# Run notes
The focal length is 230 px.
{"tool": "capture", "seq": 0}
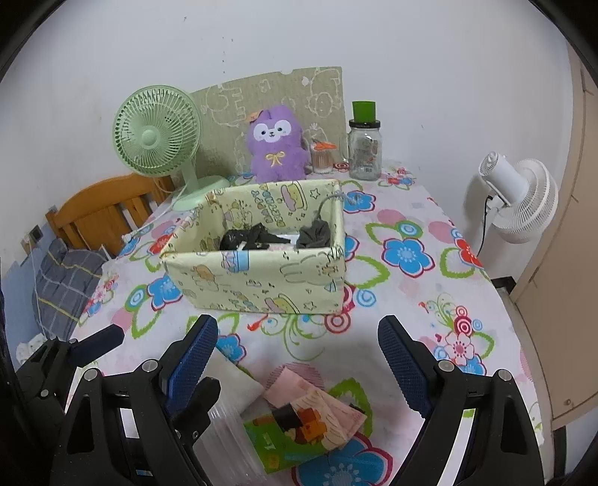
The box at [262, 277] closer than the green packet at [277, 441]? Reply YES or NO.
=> NO
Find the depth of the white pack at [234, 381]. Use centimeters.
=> approximately 19.1 cm
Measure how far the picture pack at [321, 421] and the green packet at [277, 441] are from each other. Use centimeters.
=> approximately 4.0 cm
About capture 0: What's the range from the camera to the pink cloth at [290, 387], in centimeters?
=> approximately 19.2 cm
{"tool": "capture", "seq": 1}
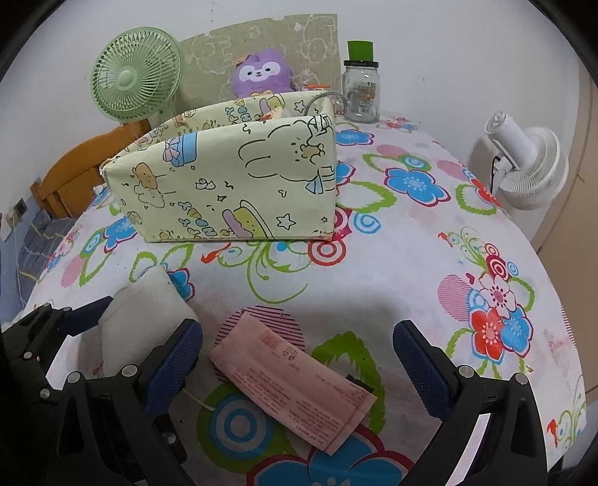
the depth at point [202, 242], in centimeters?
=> approximately 20.0 cm
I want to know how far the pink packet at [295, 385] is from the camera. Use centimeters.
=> approximately 10.3 cm
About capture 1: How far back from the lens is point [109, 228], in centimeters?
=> approximately 24.5 cm
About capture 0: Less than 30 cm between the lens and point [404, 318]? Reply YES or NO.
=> YES
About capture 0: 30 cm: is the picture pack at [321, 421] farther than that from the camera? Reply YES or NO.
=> NO
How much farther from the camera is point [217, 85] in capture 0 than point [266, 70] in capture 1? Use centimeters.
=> 9.7 cm
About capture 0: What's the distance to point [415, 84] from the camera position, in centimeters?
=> approximately 43.2 cm
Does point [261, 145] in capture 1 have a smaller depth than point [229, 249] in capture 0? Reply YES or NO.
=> YES
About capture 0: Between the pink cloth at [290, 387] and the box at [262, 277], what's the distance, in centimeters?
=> approximately 10.9 cm
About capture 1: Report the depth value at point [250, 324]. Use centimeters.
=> approximately 13.4 cm
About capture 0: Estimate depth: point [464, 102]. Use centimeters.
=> approximately 42.8 cm
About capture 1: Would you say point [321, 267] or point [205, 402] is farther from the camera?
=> point [321, 267]
